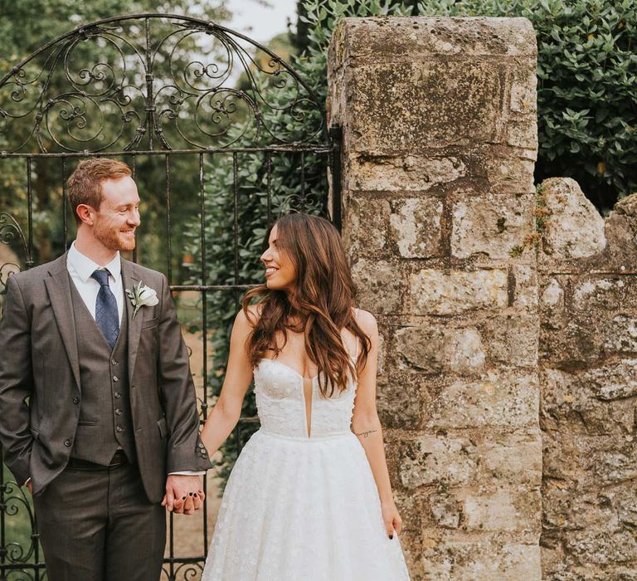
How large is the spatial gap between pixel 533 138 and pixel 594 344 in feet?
3.31

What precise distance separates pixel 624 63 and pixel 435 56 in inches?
41.8

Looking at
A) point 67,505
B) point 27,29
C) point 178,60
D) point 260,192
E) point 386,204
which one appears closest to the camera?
point 67,505

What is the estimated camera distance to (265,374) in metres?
2.79

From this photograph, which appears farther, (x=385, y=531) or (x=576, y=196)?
(x=576, y=196)

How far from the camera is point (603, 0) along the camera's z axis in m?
3.87

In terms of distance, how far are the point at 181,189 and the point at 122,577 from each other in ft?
34.4

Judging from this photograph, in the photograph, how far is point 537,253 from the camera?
139 inches

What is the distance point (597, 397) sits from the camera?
11.8ft

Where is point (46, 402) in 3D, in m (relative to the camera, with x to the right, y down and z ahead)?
(-0.96, 0.40, 2.70)

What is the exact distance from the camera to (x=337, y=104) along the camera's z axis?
3594mm

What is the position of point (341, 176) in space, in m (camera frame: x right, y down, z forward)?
(0.11, -0.54, 3.64)

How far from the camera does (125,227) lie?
108 inches

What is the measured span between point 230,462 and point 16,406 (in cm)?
259

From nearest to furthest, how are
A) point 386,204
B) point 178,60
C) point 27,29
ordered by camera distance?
point 386,204, point 27,29, point 178,60

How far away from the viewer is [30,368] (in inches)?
108

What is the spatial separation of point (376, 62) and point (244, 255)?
5.21ft

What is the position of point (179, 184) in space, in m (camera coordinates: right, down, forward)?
(-2.30, -1.75, 12.66)

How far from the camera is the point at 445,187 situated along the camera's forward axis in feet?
11.2

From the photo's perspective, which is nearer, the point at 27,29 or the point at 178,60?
the point at 27,29

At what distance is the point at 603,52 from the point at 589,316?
52.4 inches

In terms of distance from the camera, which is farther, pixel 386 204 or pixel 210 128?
pixel 210 128

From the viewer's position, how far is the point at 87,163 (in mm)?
2756
